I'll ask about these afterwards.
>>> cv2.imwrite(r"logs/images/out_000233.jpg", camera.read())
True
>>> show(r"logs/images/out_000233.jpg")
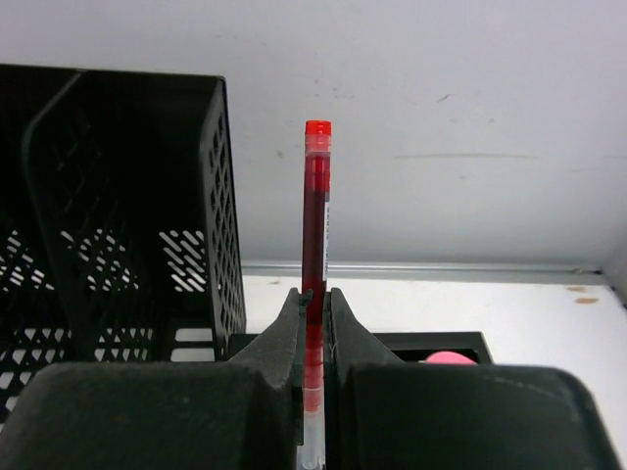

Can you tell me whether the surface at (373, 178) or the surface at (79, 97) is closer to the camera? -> the surface at (79, 97)
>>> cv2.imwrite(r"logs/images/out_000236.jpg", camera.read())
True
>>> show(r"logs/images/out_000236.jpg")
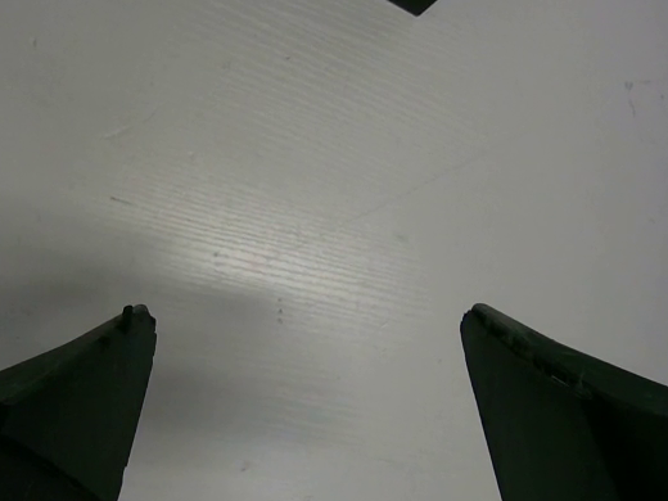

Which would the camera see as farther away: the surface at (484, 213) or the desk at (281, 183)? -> the surface at (484, 213)
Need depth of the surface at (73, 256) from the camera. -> approximately 22.7 centimetres
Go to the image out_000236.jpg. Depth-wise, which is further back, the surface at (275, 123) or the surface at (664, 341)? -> the surface at (664, 341)
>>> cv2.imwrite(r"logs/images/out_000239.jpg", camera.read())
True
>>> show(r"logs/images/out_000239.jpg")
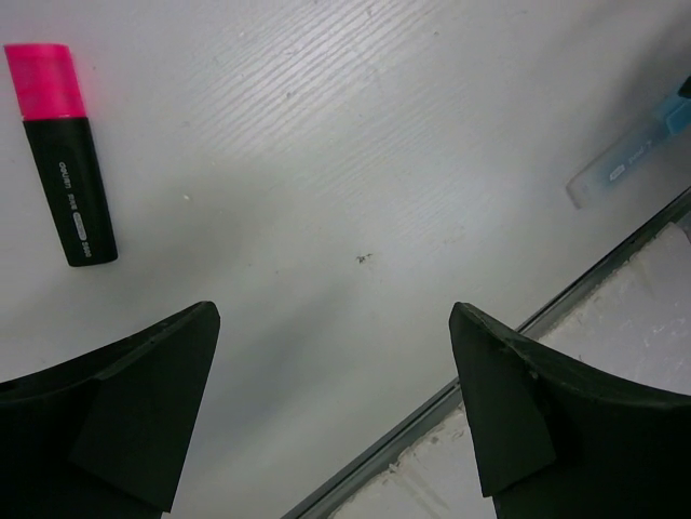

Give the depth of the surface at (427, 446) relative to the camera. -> approximately 30.4 centimetres
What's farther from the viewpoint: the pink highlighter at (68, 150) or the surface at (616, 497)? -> the pink highlighter at (68, 150)
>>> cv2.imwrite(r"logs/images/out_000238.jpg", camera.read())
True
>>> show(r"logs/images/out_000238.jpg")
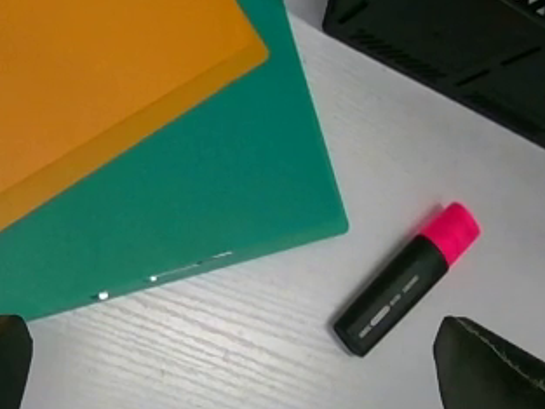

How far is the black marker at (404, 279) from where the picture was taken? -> approximately 35.8 centimetres
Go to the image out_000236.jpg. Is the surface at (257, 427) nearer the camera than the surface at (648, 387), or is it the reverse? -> the surface at (648, 387)
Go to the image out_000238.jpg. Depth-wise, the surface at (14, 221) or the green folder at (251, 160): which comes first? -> the surface at (14, 221)
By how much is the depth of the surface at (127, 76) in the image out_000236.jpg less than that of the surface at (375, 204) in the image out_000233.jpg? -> 24.0 centimetres
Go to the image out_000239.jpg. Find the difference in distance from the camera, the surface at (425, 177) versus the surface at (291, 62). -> approximately 3.4 centimetres
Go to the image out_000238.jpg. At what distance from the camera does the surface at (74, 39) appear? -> approximately 30.0 centimetres
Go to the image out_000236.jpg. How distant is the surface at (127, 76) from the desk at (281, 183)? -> approximately 9.1 centimetres
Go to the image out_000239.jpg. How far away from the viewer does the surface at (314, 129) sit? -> approximately 23.9 centimetres
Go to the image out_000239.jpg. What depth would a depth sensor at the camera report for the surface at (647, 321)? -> approximately 32.7 centimetres
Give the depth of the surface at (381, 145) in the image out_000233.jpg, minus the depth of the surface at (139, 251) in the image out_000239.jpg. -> 19.1 centimetres
